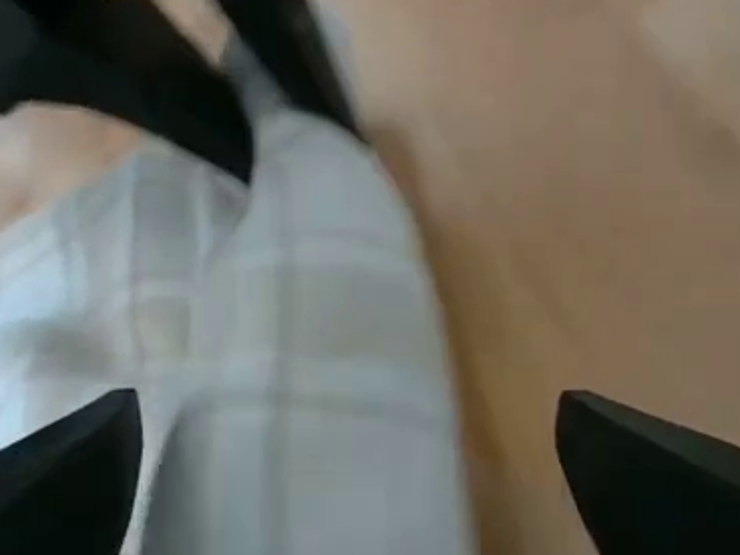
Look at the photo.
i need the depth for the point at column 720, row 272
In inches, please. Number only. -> 5.2
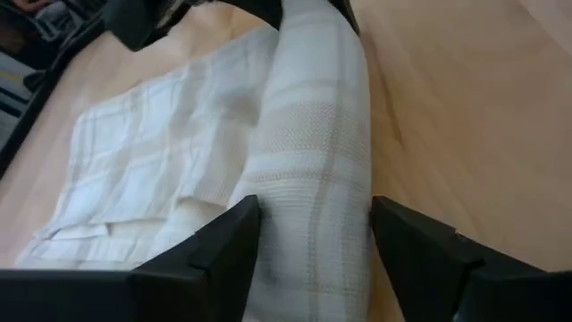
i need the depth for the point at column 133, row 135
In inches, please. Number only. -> 10.7
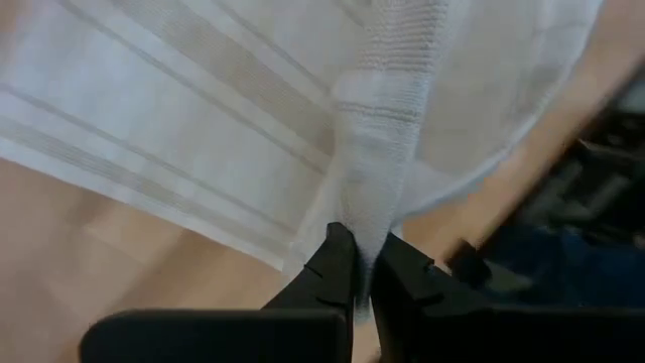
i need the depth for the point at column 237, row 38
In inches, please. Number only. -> 6.3
